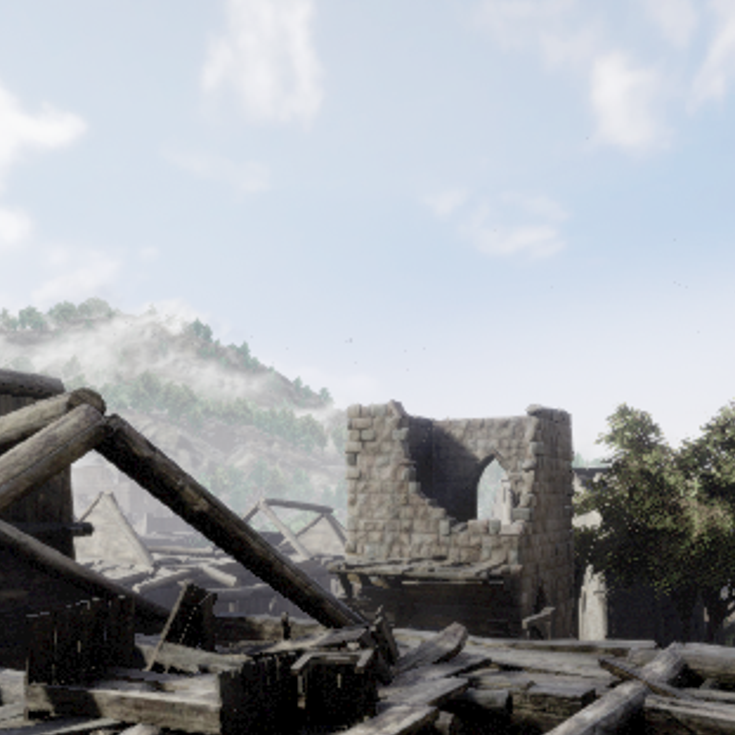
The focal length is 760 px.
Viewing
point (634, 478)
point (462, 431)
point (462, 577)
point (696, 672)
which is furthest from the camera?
point (462, 431)

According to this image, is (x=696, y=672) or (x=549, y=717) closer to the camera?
(x=549, y=717)

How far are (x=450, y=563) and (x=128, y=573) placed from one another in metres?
16.9

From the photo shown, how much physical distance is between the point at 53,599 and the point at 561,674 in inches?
329

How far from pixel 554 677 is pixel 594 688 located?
1.07 meters

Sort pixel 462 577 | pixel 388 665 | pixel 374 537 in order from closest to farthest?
pixel 388 665 < pixel 462 577 < pixel 374 537

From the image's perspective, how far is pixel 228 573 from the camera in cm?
3469

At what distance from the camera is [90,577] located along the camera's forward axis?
12724 mm

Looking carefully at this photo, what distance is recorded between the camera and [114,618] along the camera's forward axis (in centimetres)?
725

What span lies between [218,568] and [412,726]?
30552 millimetres

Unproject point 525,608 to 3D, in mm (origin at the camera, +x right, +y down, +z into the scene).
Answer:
(4819, 7384, 21766)

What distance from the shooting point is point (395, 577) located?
2175 centimetres

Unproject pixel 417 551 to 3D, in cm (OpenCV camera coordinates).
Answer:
(163, 595, 2329)

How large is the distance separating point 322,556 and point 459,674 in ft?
117

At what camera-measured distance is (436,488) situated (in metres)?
29.4

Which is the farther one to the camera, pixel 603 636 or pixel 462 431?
pixel 603 636

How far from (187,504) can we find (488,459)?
68.4ft

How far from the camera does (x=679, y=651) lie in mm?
8338

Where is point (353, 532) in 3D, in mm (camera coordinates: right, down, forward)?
(-383, 5602, 24563)

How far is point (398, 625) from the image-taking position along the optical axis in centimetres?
2254

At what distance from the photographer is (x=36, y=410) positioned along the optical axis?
8676 millimetres

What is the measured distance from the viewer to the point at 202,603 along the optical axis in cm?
816

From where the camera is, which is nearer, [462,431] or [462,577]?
[462,577]
